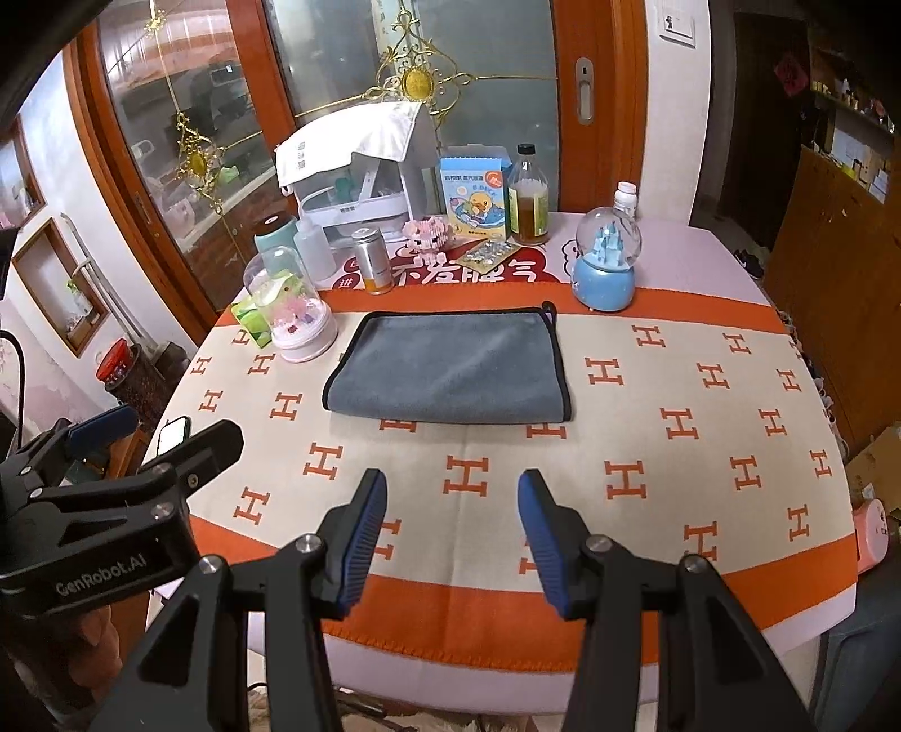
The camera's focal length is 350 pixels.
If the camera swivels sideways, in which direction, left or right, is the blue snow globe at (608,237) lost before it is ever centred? left
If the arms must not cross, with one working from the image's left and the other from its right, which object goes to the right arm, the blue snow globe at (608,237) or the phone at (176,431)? the blue snow globe
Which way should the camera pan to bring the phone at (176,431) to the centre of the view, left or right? left
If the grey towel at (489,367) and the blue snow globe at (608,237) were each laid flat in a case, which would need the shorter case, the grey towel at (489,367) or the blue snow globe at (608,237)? the blue snow globe
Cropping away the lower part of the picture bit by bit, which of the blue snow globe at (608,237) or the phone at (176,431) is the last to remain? the blue snow globe
